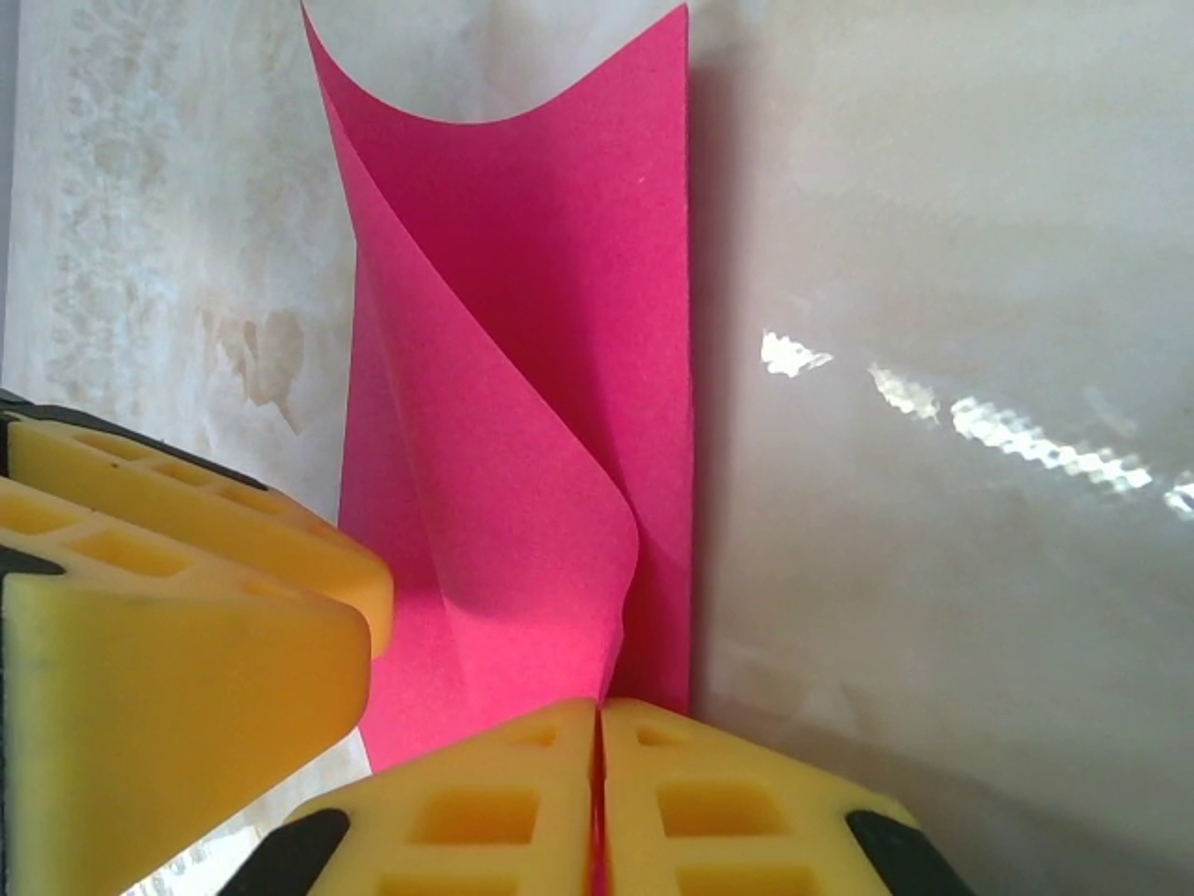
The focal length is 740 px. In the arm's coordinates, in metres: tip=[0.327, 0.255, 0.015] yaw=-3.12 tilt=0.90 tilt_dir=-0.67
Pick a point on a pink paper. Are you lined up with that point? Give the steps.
Pink paper: pixel (519, 437)
Spot straight below the gripper: (642, 720)
Offset right in the picture ≈ -0.013 m
Offset up in the picture ≈ 0.038 m
Picture right, in the arm's axes = (cos(yaw), sin(yaw)) = (cos(-3.12), sin(-3.12)) = (-1.000, -0.022)
Picture up, in the arm's axes = (-sin(yaw), cos(yaw)) = (0.022, -1.000)
Move = offset right × picture right + offset up × picture up = -0.013 × (-1.000, -0.022) + 0.038 × (0.022, -1.000) = (0.014, -0.038) m
Target = tip + move = (0.327, 0.255) + (0.014, -0.038) = (0.341, 0.217) m
Length of the move = √(0.014² + (-0.038)²) = 0.040 m
Lined up (within 0.02 m)? 0.040 ≥ 0.02, so no
